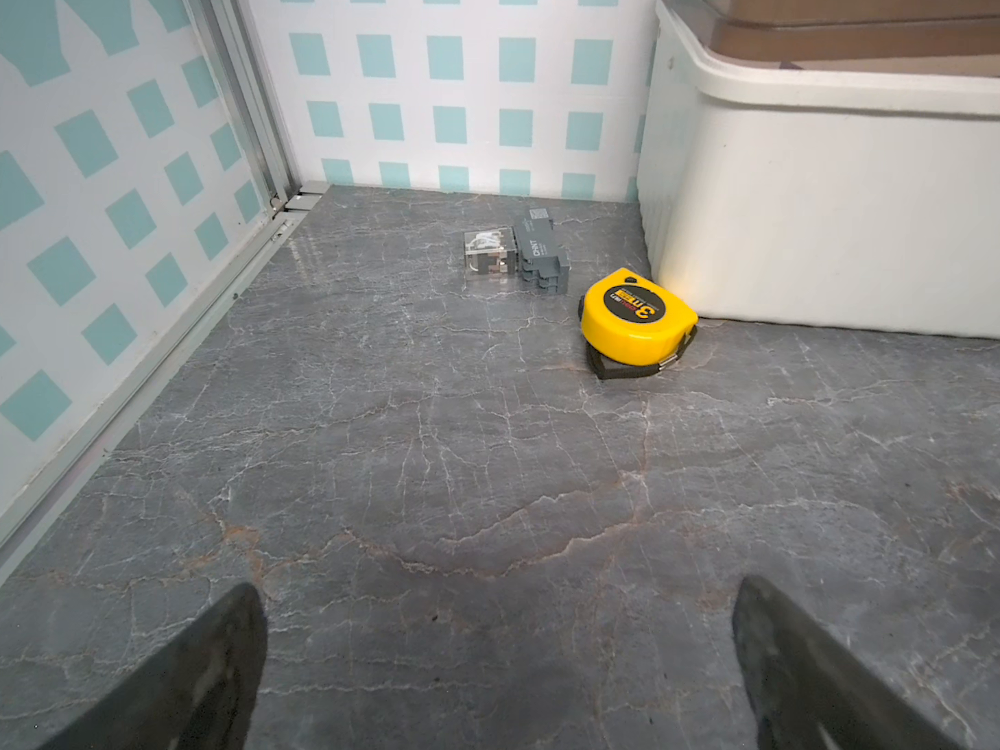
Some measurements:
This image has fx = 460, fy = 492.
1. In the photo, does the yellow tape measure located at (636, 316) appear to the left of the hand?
no
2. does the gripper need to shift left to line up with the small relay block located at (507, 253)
no
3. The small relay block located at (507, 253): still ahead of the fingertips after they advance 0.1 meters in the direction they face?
yes
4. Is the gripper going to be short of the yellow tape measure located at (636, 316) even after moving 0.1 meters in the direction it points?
yes
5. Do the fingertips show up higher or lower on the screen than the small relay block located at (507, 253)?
lower
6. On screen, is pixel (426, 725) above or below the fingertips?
below
